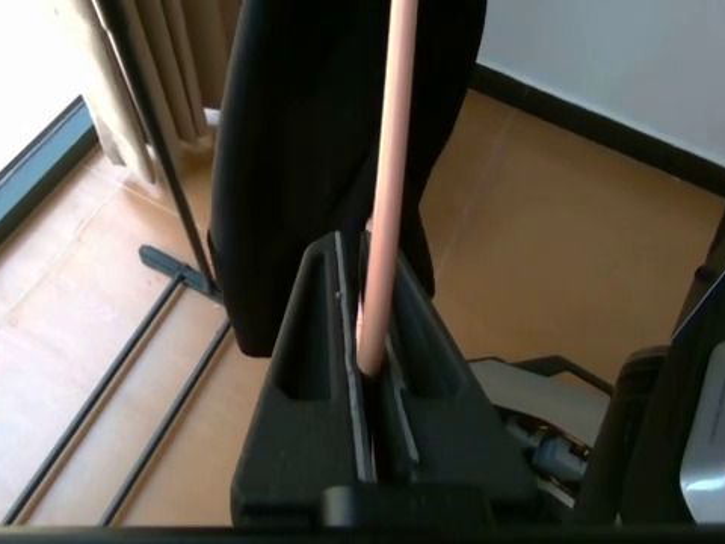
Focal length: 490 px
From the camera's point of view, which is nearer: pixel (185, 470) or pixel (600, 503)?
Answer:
Pixel (600, 503) is in front.
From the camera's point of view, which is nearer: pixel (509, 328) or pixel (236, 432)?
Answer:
Pixel (236, 432) is in front.
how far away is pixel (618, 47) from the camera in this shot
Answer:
I'd say 123.8 cm.
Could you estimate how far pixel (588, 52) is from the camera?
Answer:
Approximately 127.9 cm.
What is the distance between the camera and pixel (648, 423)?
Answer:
Depth: 34.2 cm.
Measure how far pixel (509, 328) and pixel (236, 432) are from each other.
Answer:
Just about 66.7 cm.
